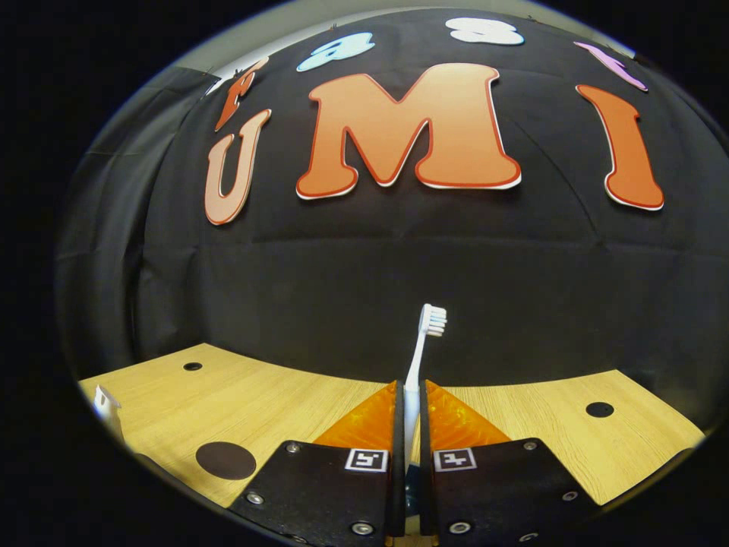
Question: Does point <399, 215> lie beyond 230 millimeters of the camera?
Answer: Yes.

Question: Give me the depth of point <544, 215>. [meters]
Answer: That's 0.252 meters.

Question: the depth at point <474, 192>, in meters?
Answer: 0.285 meters from the camera.

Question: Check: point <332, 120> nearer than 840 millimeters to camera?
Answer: Yes.

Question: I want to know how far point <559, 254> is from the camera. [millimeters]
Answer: The depth is 254 millimeters.

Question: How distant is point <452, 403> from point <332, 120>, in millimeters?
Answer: Roughly 460 millimeters.

